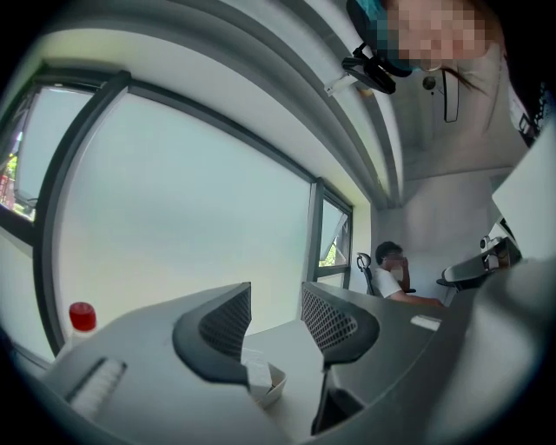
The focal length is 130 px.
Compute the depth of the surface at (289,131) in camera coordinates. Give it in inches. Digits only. 28.1
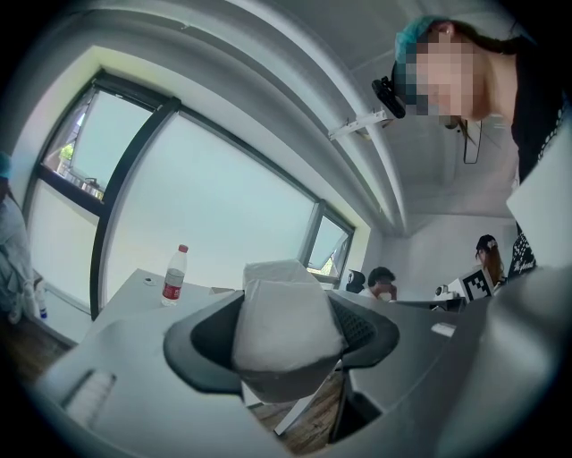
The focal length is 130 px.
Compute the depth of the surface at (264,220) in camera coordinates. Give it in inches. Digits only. 46.9
